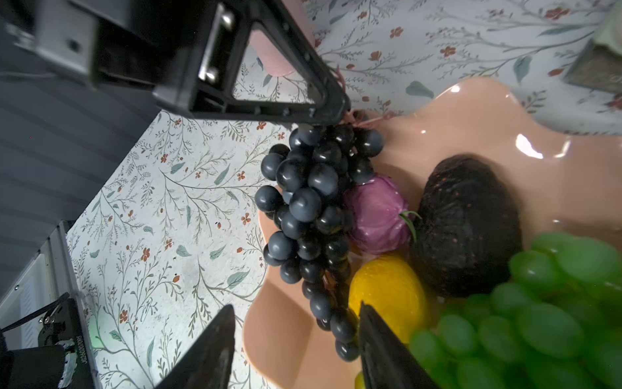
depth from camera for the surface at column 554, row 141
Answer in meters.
0.149 m
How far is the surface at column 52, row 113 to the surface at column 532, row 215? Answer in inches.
27.0 in
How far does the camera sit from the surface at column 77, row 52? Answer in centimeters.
5.6 cm
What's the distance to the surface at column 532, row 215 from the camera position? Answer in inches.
6.4 in
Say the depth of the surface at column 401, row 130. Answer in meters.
0.192 m
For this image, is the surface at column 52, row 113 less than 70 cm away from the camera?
Yep
